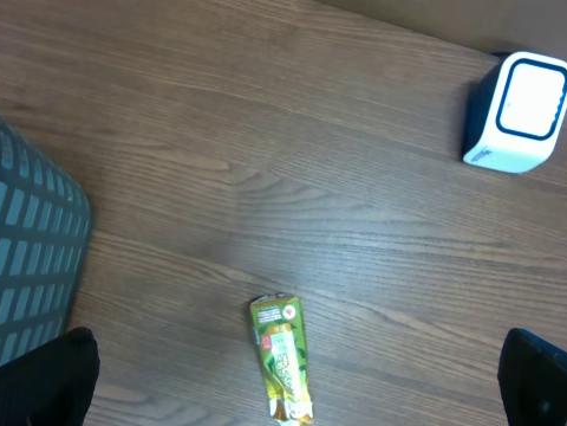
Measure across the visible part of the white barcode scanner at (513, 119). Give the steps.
Physical size ≈ 13.9 cm
Edge pixels: (498, 170), (534, 53)
Size in pixels = sqrt((534 - 498)^2 + (170 - 53)^2) = 122 px
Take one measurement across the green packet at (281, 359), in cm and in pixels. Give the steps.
Physical size ≈ 4.9 cm
Edge pixels: (261, 364), (306, 355)
Size in pixels = sqrt((306 - 261)^2 + (364 - 355)^2) = 46 px
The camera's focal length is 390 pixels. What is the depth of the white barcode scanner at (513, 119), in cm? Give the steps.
Depth = focal length * physical size / size in pixels = 390 * 13.9 / 122 = 44.4 cm
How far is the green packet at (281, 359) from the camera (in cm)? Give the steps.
Depth = focal length * physical size / size in pixels = 390 * 4.9 / 46 = 41.5 cm
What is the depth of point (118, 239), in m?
0.453
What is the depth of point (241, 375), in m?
0.441
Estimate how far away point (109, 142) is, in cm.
47.0
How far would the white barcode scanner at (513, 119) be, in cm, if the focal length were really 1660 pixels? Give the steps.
Depth = focal length * physical size / size in pixels = 1660 * 13.9 / 122 = 189.1 cm
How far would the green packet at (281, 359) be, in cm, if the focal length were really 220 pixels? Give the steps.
Depth = focal length * physical size / size in pixels = 220 * 4.9 / 46 = 23.4 cm
